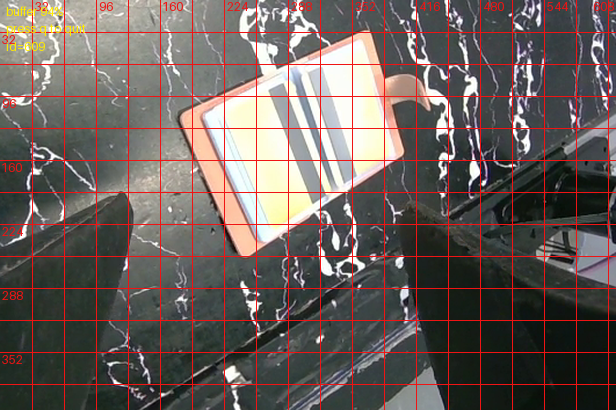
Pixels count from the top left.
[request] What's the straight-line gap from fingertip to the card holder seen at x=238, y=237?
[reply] 6.1 inches
